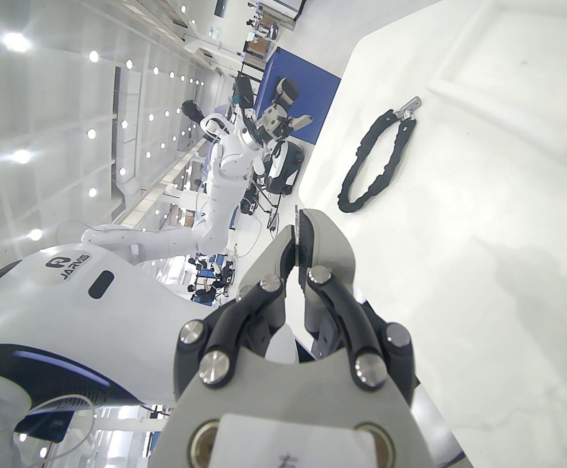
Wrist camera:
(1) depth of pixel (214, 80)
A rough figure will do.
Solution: 632 centimetres
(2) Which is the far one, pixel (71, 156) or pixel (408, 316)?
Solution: pixel (71, 156)
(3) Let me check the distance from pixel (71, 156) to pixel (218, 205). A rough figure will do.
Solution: 458 centimetres
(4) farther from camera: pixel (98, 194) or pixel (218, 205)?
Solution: pixel (98, 194)
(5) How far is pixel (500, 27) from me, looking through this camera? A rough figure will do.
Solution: 27 centimetres
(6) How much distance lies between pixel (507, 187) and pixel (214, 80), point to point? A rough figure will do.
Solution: 783 centimetres
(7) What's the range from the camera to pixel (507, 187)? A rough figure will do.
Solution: 25 centimetres
